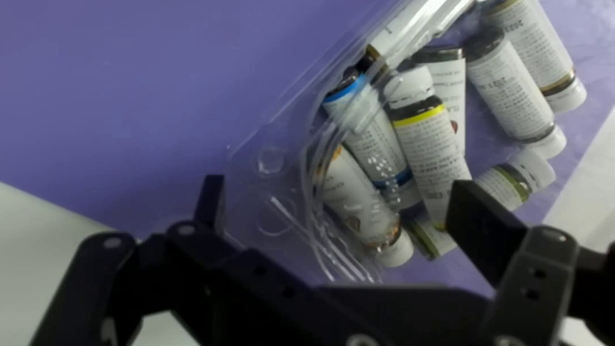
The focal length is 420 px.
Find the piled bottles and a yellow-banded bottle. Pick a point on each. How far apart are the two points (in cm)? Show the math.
Piled bottles: at (508, 88), depth ~ 20.8 cm
Yellow-banded bottle: at (429, 148), depth ~ 18.8 cm
Difference in the image plane ~ 5.6 cm
Depth difference = 20.8 - 18.8 = 2.0 cm
Straight-line distance = sqrt(difference in the image plane**2 + depth difference**2) = sqrt(5.6**2 + 2.0**2) = 5.9 cm
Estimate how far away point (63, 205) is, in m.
0.20
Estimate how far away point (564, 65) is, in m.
0.21
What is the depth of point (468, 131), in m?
0.23
